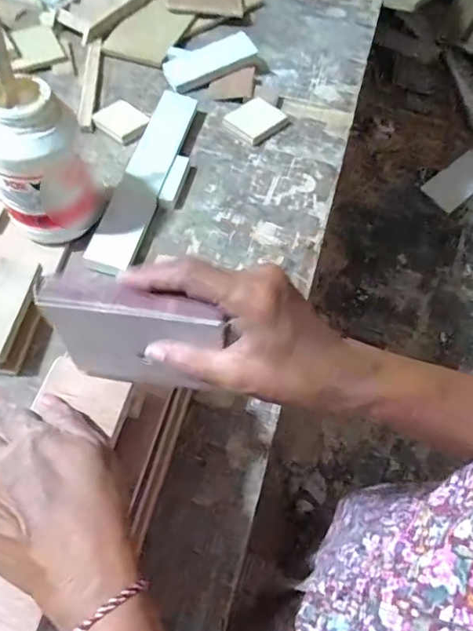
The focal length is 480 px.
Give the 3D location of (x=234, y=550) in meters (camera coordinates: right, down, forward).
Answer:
(-0.002, 0.200, 0.412)

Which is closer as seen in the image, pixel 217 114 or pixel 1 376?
pixel 1 376

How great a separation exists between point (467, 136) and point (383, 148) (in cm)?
51.9

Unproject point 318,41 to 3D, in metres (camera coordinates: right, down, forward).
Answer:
(0.154, -0.518, 0.905)

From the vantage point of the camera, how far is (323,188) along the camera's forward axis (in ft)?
2.161

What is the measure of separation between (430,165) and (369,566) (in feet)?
7.670

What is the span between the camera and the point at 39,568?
0.235 m

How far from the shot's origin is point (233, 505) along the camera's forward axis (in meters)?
0.432

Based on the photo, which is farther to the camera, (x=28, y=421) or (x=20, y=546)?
(x=28, y=421)

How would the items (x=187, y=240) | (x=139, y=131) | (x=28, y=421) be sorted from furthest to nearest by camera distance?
(x=139, y=131), (x=187, y=240), (x=28, y=421)

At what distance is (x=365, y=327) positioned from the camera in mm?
1597

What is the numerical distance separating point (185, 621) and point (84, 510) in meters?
0.209

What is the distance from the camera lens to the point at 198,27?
869mm

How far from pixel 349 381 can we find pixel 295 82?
2.255 feet

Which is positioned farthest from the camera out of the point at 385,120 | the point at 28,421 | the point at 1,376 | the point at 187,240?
the point at 385,120

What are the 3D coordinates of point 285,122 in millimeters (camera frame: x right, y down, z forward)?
(75, -293, 723)

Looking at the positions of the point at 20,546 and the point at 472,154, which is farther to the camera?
the point at 472,154

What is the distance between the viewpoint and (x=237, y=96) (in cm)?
75.6

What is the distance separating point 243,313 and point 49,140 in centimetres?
32.7

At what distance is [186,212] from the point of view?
0.613 metres

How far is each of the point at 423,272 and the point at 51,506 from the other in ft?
5.774

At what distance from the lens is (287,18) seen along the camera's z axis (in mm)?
942

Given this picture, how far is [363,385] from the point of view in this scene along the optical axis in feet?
0.852
